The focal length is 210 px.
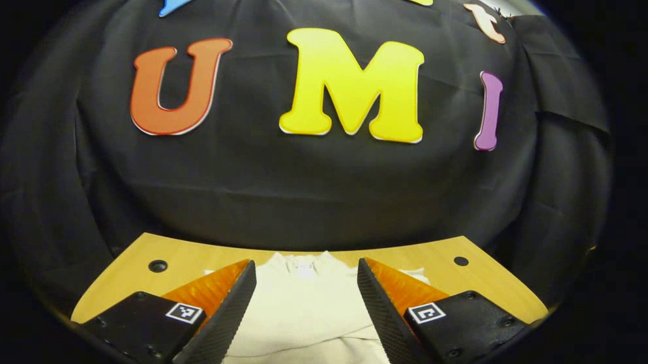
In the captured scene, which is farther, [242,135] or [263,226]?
[263,226]

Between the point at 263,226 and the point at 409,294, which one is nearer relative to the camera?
the point at 409,294

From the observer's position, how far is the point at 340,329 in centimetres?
26.0

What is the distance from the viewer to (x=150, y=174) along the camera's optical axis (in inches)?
15.59

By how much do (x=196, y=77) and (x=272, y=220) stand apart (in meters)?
0.43

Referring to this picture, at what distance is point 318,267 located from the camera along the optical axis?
0.44 metres

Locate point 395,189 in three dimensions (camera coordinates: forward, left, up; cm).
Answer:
(49.5, -17.7, -2.3)

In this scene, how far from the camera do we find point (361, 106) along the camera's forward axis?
0.42 metres

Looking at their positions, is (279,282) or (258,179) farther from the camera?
(258,179)

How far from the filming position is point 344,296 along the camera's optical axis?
344mm

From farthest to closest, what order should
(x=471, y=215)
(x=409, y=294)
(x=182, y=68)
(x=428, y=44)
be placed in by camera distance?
(x=471, y=215), (x=428, y=44), (x=182, y=68), (x=409, y=294)

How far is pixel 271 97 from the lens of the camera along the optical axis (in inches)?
15.50

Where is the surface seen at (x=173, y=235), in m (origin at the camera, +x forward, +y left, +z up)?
(0.465, 0.426, -0.178)

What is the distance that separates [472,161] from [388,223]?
1.087ft

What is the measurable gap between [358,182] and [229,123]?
0.33 meters

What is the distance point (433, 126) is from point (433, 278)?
0.43 metres

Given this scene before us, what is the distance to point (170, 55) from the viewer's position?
0.32 meters

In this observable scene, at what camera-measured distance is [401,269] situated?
460 millimetres

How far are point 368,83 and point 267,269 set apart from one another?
1.692ft

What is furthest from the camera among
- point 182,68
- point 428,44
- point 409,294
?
point 428,44

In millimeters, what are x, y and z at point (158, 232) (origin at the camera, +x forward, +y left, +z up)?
(462, 493, -179)

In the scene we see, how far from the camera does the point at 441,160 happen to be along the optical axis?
0.50 metres

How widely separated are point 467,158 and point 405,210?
0.26m
